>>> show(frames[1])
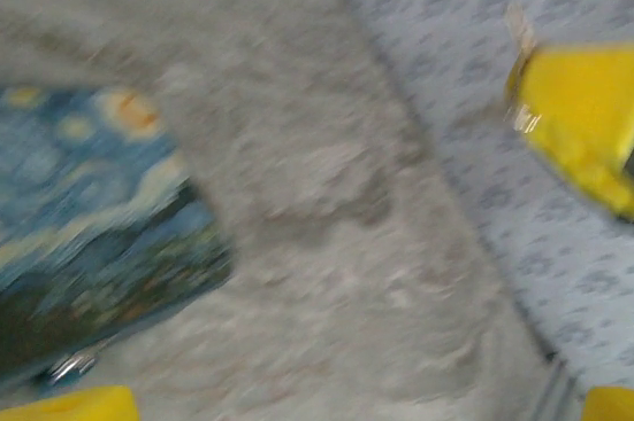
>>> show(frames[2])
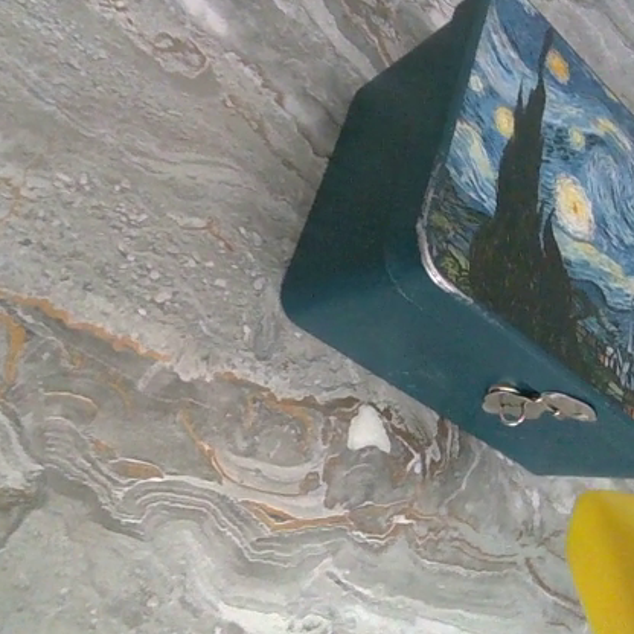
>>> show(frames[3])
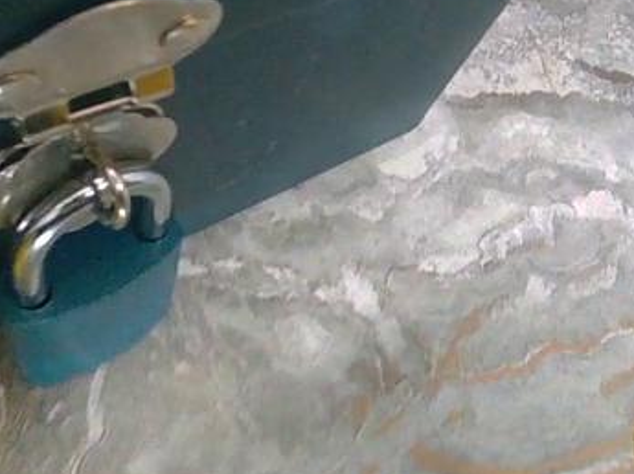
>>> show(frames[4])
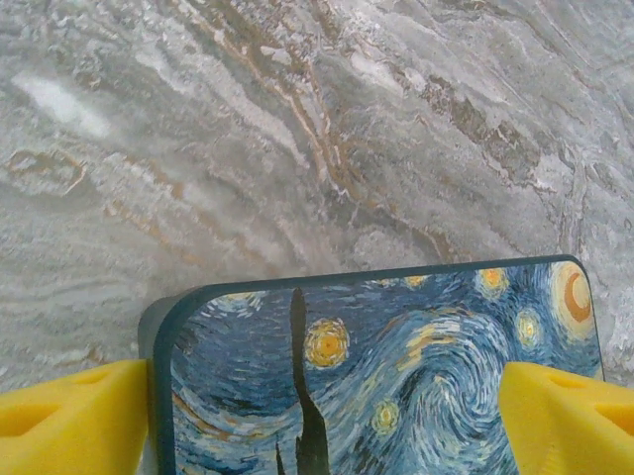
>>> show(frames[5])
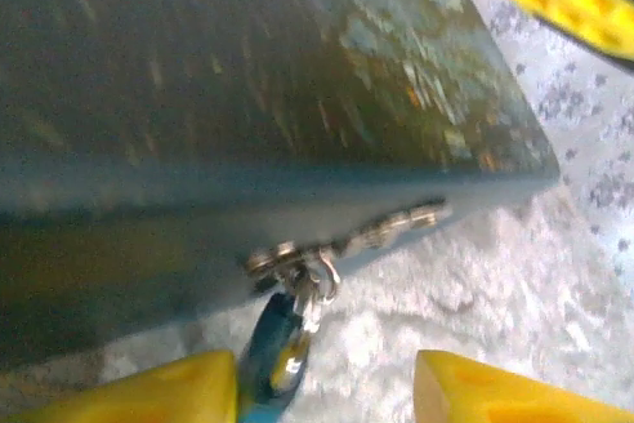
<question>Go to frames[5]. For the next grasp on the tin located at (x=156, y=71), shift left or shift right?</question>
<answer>left</answer>
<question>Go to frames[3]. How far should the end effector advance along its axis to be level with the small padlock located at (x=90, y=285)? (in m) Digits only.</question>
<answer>0.006</answer>
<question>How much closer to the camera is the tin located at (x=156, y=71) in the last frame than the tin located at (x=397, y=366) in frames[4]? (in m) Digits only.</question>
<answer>0.056</answer>
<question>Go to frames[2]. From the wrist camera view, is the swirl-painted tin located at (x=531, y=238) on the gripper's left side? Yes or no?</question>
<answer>no</answer>
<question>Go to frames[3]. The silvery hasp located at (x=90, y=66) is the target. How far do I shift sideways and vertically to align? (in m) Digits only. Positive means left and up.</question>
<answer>0.017, 0.050</answer>
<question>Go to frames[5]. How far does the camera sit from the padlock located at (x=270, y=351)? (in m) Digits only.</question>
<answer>0.082</answer>
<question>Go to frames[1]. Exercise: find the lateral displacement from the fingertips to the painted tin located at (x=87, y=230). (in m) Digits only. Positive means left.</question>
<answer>0.128</answer>
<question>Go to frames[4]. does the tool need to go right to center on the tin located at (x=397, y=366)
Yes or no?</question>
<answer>yes</answer>
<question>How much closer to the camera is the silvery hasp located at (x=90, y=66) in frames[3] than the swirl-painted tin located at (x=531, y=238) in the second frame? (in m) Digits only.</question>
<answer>0.123</answer>
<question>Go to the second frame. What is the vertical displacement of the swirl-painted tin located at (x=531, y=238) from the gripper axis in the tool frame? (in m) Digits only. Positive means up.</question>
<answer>0.008</answer>
